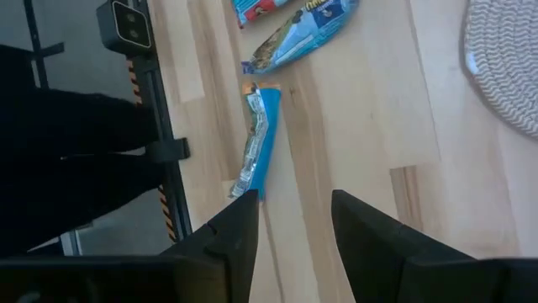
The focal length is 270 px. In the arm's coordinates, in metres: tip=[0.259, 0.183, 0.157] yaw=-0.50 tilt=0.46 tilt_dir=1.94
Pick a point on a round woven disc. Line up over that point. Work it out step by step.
Round woven disc: pixel (501, 29)
Going straight down, the gripper lands at: (342, 163)
Error right in the image ~ 0.118 m
Error up in the image ~ 0.108 m
Image right, in the arm's axes = (cos(yaw), sin(yaw)) = (cos(-0.50), sin(-0.50)) = (0.878, -0.479)
Image up, in the arm's axes = (-sin(yaw), cos(yaw)) = (0.479, 0.878)
Move = error right * image right + error up * image up = 0.118 * (0.878, -0.479) + 0.108 * (0.479, 0.878) = (0.155, 0.038) m
Goal = tip + move = (0.259, 0.183) + (0.155, 0.038) = (0.414, 0.221) m
Length of the move = sqrt(0.155**2 + 0.038**2) = 0.160 m
Lined up to begin with (within 0.02 m)? 0.160 >= 0.02, so no
